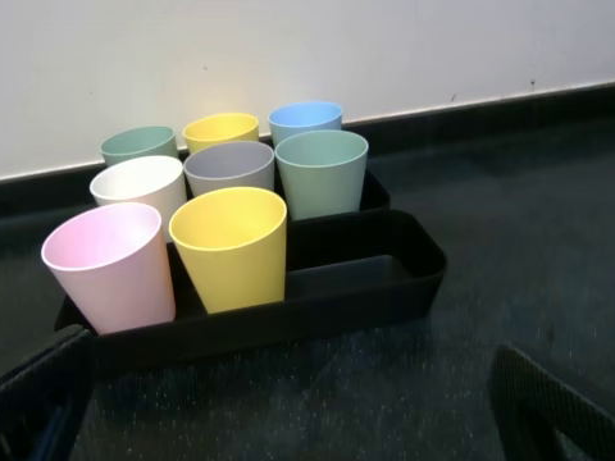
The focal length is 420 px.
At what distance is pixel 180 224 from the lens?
26.0 cm

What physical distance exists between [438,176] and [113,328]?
1.205 feet

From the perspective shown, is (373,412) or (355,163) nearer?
(373,412)

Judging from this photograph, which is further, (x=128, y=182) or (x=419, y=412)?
(x=128, y=182)

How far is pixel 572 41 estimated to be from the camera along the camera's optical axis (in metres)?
0.518

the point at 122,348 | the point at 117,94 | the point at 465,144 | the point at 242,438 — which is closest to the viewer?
the point at 242,438

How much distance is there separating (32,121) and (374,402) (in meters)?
0.439

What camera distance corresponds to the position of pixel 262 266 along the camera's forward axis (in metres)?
0.247

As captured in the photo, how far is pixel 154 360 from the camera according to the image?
0.264 m

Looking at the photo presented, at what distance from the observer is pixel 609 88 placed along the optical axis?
0.547 meters

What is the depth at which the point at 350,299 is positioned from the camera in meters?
0.266

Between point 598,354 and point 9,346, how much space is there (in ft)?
1.316

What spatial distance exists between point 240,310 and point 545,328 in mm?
199

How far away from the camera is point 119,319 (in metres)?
0.249

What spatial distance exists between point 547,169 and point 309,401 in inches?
14.99

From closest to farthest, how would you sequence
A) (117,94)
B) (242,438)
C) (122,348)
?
1. (242,438)
2. (122,348)
3. (117,94)

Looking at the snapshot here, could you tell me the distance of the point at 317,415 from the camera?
0.237 meters

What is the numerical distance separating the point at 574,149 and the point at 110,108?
530mm

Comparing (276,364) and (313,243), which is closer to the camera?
(276,364)

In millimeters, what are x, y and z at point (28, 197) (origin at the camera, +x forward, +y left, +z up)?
(447, 319, 38)

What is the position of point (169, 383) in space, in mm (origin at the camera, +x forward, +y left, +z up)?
(258, 89, -98)

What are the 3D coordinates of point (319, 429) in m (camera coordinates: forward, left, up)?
(0.229, -0.006, -0.110)

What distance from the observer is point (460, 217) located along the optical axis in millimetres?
401
